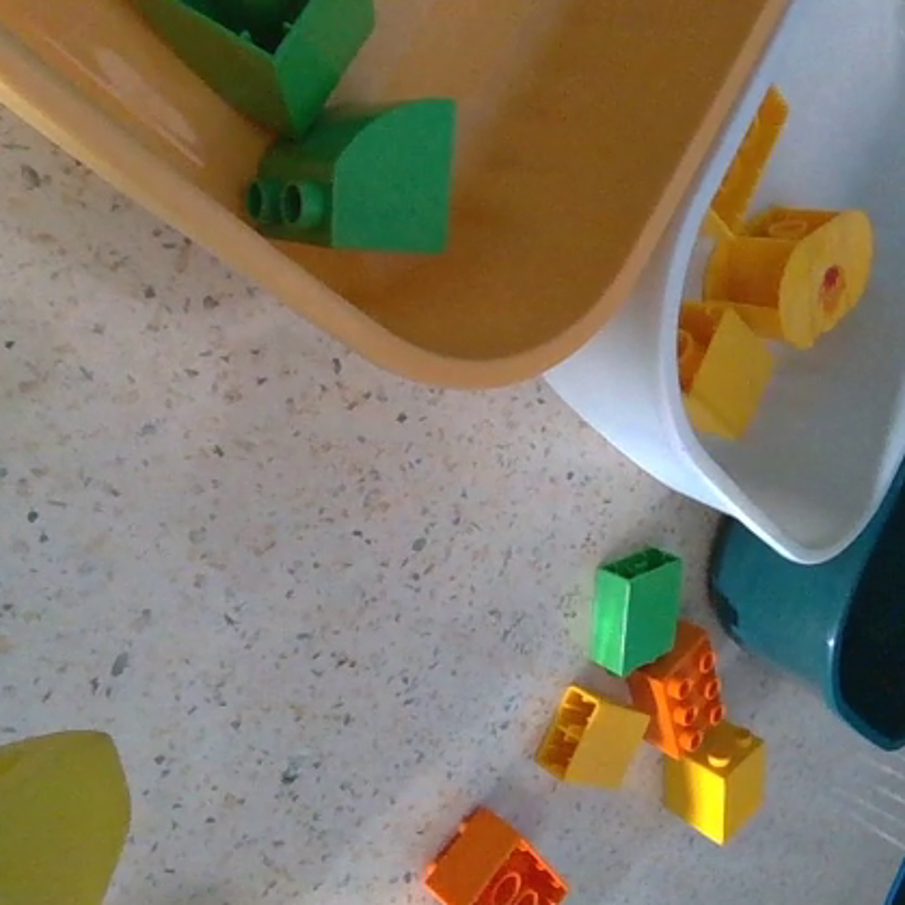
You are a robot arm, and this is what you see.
<question>If the green brick near (638, 610) were pushed a little toward the left edge of the frame, would it get farther from the centre?</question>
<answer>no</answer>
<question>If I want a cropped picture showing the green brick near (638, 610) without the orange brick near (495, 886), should I cut from the left or right side?</question>
<answer>left</answer>
